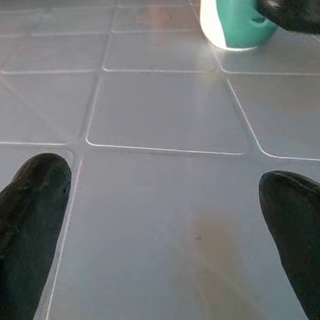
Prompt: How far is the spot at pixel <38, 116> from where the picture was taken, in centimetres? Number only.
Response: 22.2

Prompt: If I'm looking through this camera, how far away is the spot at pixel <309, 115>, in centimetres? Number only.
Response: 20.7

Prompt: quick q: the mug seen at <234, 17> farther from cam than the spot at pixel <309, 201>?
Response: yes

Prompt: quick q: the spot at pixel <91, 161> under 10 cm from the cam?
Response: no

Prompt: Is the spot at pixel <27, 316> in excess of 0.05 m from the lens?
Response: yes

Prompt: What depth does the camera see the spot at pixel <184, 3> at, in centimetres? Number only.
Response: 43.6

